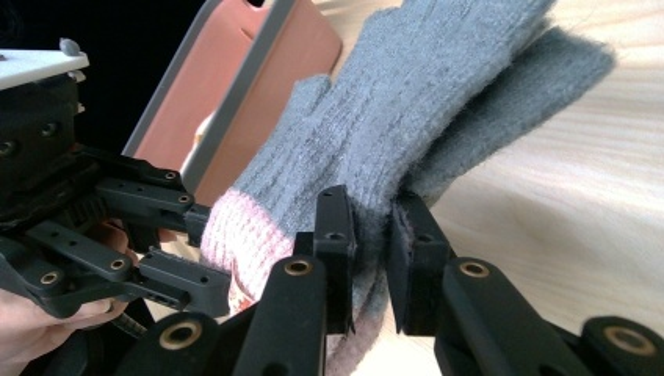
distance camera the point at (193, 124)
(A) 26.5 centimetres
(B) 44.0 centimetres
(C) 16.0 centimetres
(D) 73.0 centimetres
(B)

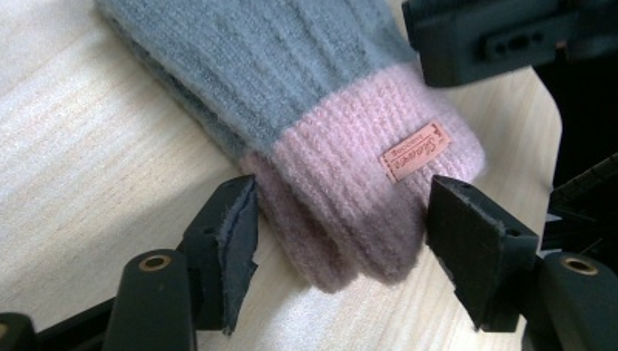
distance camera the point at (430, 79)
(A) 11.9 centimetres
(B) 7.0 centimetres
(A)

